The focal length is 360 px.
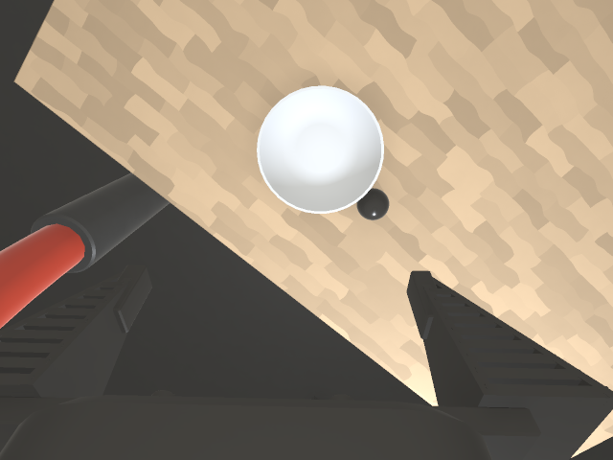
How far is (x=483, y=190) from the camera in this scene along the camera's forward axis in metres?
0.45

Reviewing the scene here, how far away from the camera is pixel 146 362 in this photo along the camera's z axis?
1.67 meters

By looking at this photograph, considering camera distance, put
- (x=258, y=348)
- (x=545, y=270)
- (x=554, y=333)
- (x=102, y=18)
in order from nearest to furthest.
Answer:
(x=102, y=18), (x=545, y=270), (x=554, y=333), (x=258, y=348)

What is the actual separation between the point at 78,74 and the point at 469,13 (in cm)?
44.5

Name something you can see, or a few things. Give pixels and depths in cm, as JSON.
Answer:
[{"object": "ball", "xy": [374, 204], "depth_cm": 42.5}, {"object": "bowl", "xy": [320, 149], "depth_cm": 43.8}]

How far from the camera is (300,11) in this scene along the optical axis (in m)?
0.39

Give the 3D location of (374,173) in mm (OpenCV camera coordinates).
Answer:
(78, -65, 416)

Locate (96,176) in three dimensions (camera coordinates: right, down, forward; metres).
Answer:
(-0.778, -0.197, 1.329)

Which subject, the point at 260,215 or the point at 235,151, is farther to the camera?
the point at 260,215

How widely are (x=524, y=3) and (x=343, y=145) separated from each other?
0.764 feet

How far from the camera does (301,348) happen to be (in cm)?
159.1

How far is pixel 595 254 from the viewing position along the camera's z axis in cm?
47.6

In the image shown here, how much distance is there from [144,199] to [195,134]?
9.67 inches

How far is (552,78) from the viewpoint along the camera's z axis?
1.305ft

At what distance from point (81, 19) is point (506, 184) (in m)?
0.53

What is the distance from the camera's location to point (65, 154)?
1.30 m

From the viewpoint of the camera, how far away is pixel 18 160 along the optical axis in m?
1.32

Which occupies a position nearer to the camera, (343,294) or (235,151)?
(235,151)
